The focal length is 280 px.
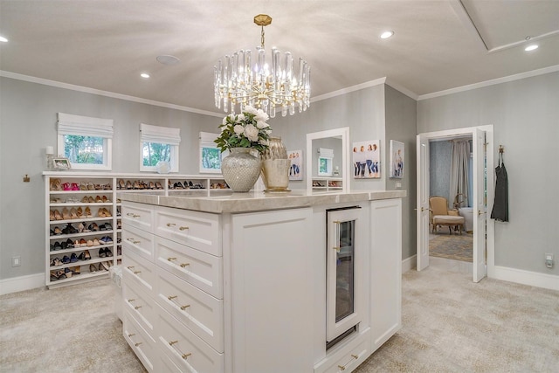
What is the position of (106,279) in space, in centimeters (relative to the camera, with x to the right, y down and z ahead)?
(-246, 131, 403)

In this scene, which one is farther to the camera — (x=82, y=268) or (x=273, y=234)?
(x=82, y=268)

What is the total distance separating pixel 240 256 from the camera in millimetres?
1191

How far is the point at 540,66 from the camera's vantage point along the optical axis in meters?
3.52

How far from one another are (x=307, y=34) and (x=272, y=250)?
88.9 inches

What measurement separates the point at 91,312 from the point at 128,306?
48.0 inches

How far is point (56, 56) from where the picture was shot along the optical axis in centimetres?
311

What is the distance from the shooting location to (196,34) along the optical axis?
2.70 meters

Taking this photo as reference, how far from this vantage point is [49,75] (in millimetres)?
3645

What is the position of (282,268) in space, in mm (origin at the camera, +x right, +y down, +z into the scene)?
(15, 390, 1351)

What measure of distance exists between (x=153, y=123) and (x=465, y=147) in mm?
8521

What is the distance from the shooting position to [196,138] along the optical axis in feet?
17.7

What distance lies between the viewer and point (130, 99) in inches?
180

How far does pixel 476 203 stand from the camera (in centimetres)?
380

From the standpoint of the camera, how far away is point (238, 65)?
2.71 meters

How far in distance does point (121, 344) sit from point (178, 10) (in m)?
2.75

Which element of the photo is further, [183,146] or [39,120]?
[183,146]

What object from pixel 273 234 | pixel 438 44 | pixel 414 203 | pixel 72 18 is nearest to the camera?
pixel 273 234

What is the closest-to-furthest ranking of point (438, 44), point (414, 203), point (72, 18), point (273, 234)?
point (273, 234) < point (72, 18) < point (438, 44) < point (414, 203)

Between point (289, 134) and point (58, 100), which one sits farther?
point (289, 134)

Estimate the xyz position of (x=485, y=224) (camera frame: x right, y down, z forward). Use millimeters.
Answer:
(2896, 541, 4000)

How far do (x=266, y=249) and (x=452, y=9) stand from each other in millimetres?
2482

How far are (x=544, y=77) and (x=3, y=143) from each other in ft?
22.5
